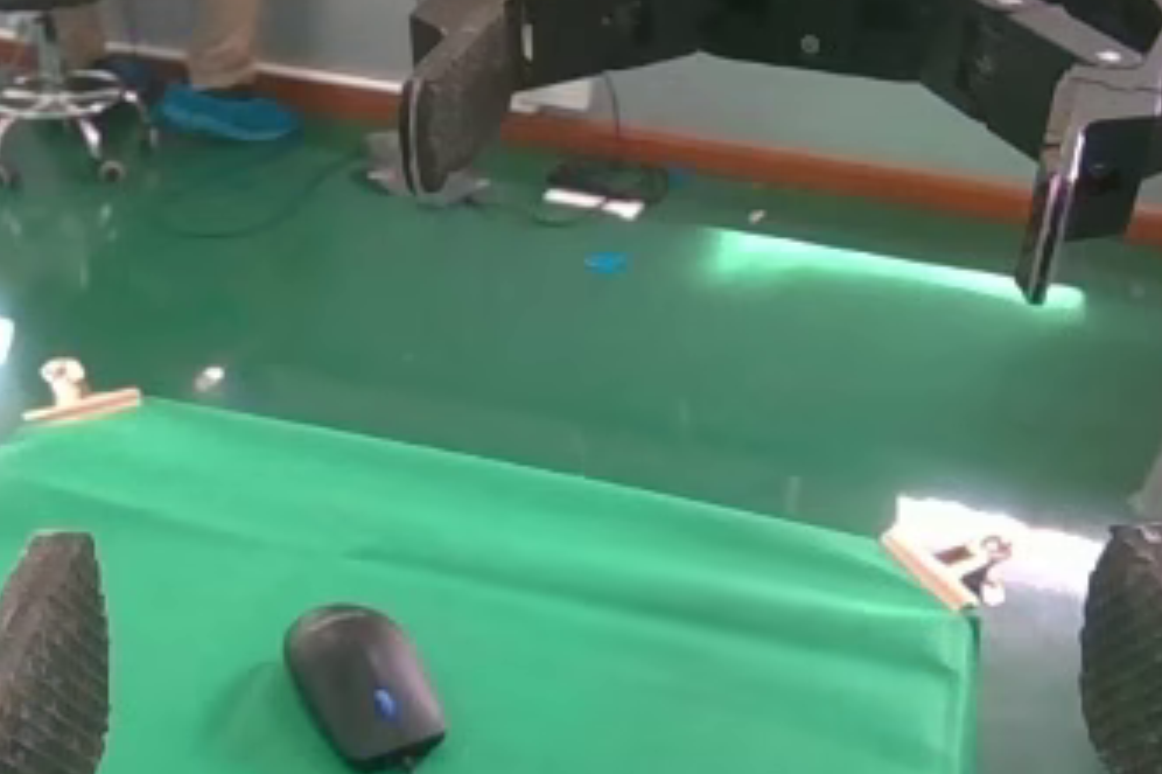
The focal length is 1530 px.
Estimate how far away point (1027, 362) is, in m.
2.622
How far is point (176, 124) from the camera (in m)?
3.440
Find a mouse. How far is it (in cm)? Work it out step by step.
Location: (362, 677)
Edge pixels: (308, 714), (418, 659)
Size in the image = √((418 - 308)² + (714 - 659)²) = 123 px
True size ≈ 5.9 cm
Depth = focal length · true size / size in the image = 1530 · 5.9 / 123 = 73.4 cm
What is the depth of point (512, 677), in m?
0.772
